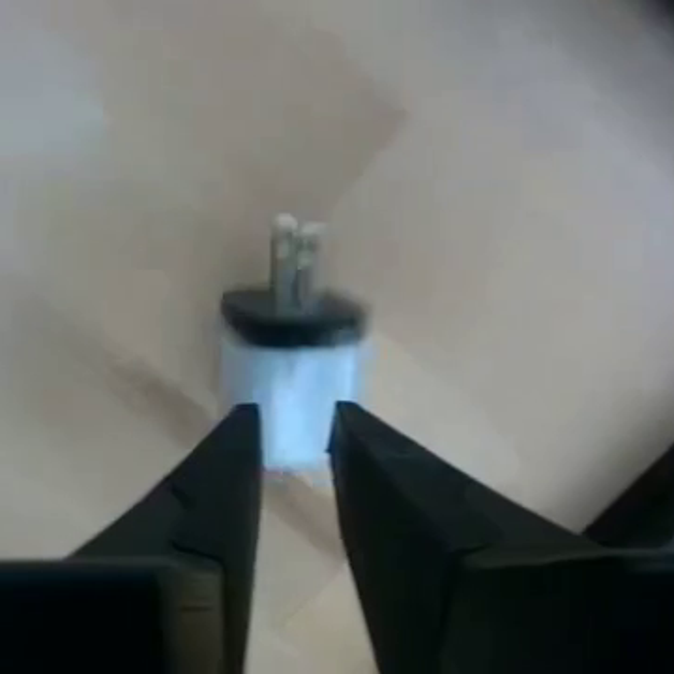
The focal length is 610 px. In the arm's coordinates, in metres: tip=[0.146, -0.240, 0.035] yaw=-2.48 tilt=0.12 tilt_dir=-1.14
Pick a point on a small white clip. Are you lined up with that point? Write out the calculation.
Small white clip: at (294, 377)
Where the gripper would land: (299, 402)
Gap right in the picture ≈ -0.001 m
Gap up in the picture ≈ 0.006 m
Picture right, in the arm's axes = (cos(yaw), sin(yaw)) = (cos(-2.48), sin(-2.48)) = (-0.789, -0.614)
Picture up, in the arm's axes = (-sin(yaw), cos(yaw)) = (0.614, -0.789)
Move = gap right × picture right + gap up × picture up = -0.001 × (-0.789, -0.614) + 0.006 × (0.614, -0.789) = (0.004, -0.004) m
Goal = tip + move = (0.146, -0.240) + (0.004, -0.004) = (0.150, -0.244) m
Distance to move = √(0.004² + (-0.004)²) = 0.006 m
Lined up (within 0.02 m)? 0.006 < 0.02, so yes
